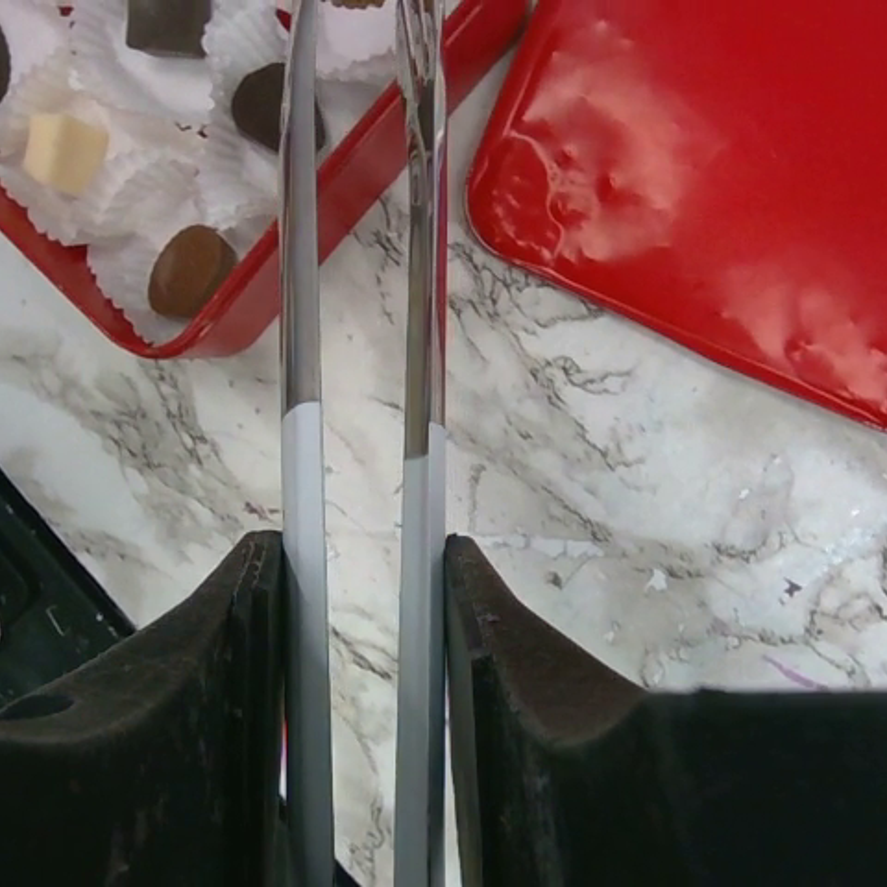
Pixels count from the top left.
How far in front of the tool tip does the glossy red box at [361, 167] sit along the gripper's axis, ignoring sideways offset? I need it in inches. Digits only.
5.8

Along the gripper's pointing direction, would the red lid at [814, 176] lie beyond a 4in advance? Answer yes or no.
yes

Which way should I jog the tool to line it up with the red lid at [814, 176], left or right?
right

